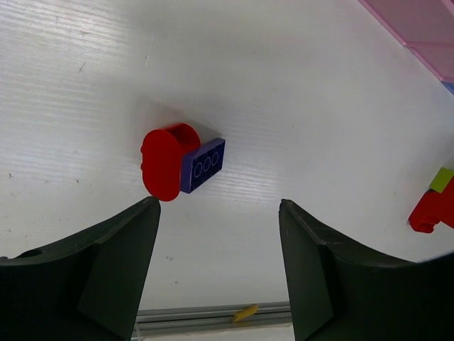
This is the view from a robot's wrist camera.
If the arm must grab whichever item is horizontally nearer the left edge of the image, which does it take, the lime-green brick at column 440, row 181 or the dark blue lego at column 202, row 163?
The dark blue lego.
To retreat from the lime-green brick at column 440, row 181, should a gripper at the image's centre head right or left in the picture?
Left.
